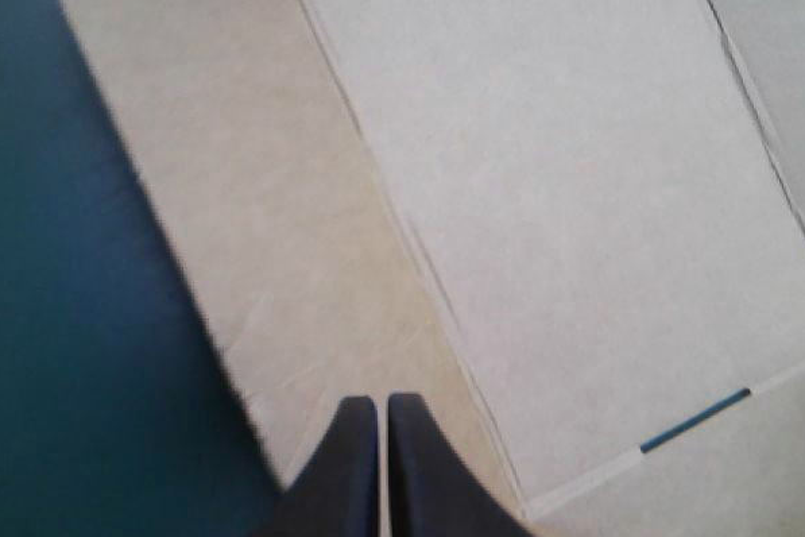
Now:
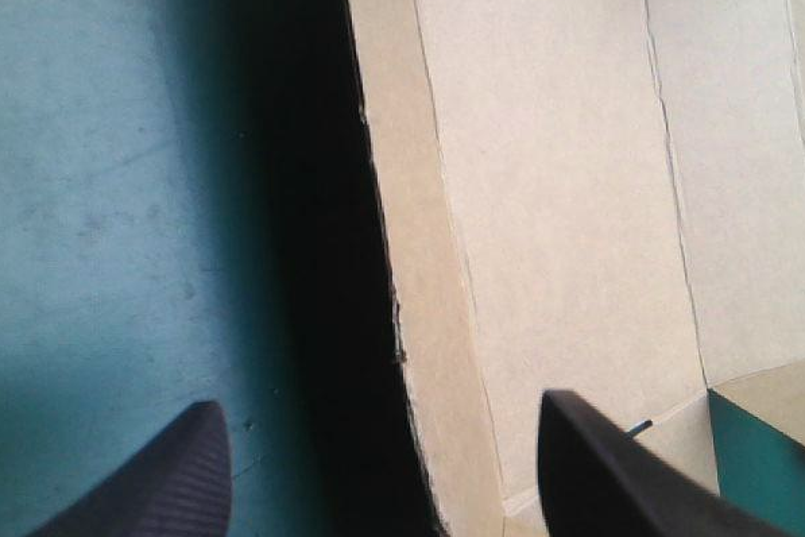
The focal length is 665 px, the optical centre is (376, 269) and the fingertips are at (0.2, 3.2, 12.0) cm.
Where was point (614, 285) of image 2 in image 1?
[661, 239]
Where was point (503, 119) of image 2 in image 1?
[451, 94]
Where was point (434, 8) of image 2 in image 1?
[332, 6]
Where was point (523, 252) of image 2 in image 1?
[508, 232]
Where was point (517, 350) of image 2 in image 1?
[516, 340]
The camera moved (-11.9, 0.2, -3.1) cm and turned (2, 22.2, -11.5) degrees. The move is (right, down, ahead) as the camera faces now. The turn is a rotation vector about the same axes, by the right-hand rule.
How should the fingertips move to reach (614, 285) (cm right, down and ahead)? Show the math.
Same point in image 1: (661, 239)
Lens distortion: small
With the camera's turn undone = (661, 239) rotated by (-2, -22.2, 11.5) degrees = (387, 292)
Shift in x = 387 − 614 = -227 px
Pixels from centre = 387 − 376 = 11 px
Depth = (focal length × move right − pixels from centre × move ahead) ÷ shift = (665 × (-11.9) − 11 × (-3.1)) ÷ (-227) = (-7913.5 − (-34.1)) ÷ (-227) = -7879.4 ÷ (-227) = 34.7 cm
Right of the camera = (x − centre x) × depth ÷ focal length = (614 − 376) × 34.7 ÷ 665 = 12.4 cm
Down from the camera = (y − centre y) × depth ÷ focal length = (285 − 269) × 34.7 ÷ 665 = 0.8 cm
From the fingertips = (right, down, depth) − fingertips = (12.4, 0.8, 34.7) − (0.2, 3.2, 12.0) = (12.2, -2.4, 22.7) cm
Between the fingers? no
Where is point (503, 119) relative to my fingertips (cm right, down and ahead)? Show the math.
Same point in image 1: (451, 94)
Lens distortion: small
With the camera's turn undone = (451, 94) rotated by (-2, -22.2, 11.5) degrees = (223, 107)
Shift in x = 223 − 503 = -280 px
Pixels from centre = 223 − 376 = -153 px
Depth = (focal length × move right − pixels from centre × move ahead) ÷ shift = (665 × (-11.9) − (-153) × (-3.1)) ÷ (-280) = (-7913.5 − 474.3) ÷ (-280) = -8387.8 ÷ (-280) = 30.0 cm
Right of the camera = (x − centre x) × depth ÷ focal length = (503 − 376) × 30.0 ÷ 665 = 5.7 cm
Down from the camera = (y − centre y) × depth ÷ focal length = (119 − 269) × 30.0 ÷ 665 = -6.8 cm
From the fingertips = (right, down, depth) − fingertips = (5.7, -6.8, 30.0) − (0.2, 3.2, 12.0) = (5.5, -10.0, 18.0) cm
Between the fingers? no
